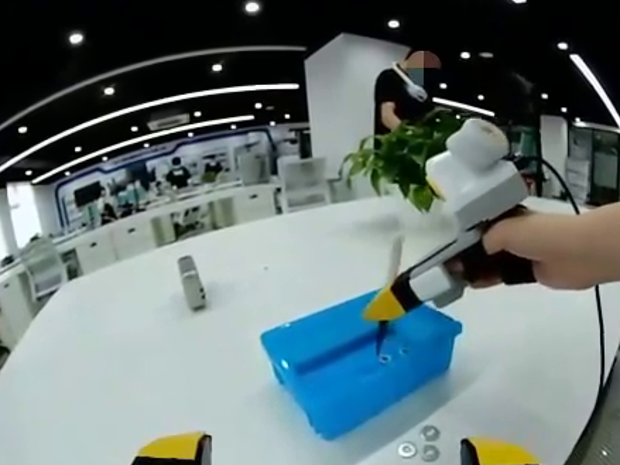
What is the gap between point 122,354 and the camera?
0.36 metres

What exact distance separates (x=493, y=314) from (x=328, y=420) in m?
0.28

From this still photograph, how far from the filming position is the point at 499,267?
0.657ft

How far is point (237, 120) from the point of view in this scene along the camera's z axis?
4955 mm

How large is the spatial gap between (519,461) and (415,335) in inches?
10.11

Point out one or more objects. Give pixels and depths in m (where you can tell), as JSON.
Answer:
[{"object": "blue container", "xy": [339, 380]}, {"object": "tweezers", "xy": [383, 331], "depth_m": 0.280}, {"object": "white table", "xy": [124, 380], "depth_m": 0.297}, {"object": "potted plant", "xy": [403, 154], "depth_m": 0.714}]

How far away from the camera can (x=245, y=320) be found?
41.8 cm

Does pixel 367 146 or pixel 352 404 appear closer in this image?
pixel 352 404

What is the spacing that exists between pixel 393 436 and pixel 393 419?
0.02m

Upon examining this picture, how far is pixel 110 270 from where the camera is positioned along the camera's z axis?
852 millimetres

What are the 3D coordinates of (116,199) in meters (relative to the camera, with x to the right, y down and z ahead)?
(-3.563, -0.788, 4.679)

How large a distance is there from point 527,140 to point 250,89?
440.8 cm

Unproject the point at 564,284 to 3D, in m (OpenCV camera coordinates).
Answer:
(0.190, 0.028, 0.162)

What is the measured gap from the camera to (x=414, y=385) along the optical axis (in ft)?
0.76

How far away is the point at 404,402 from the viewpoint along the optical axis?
0.23m

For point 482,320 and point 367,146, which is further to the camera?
point 367,146

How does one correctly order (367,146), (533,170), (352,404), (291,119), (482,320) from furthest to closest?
(291,119) → (533,170) → (367,146) → (482,320) → (352,404)

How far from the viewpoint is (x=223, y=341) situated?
369 millimetres
